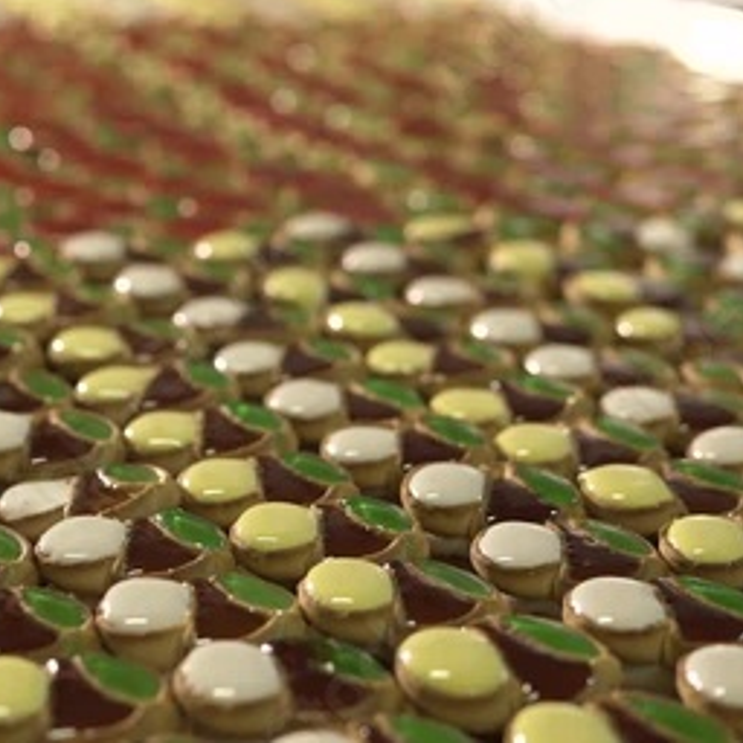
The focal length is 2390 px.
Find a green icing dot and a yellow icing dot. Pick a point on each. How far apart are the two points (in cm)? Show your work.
Green icing dot: at (721, 596), depth: about 52.3 cm
Yellow icing dot: at (451, 663), depth: about 49.3 cm
Difference in the image plane: about 6.3 cm
Depth difference = 52.3 - 49.3 = 3.0 cm
Total distance = sqrt(difference in the image plane^2 + depth difference^2) = sqrt(6.3^2 + 3.0^2) = 7.0 cm
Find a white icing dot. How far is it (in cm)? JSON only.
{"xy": [735, 677], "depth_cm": 49.1}
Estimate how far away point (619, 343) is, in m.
0.676
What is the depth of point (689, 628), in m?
0.511
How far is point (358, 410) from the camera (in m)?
0.613
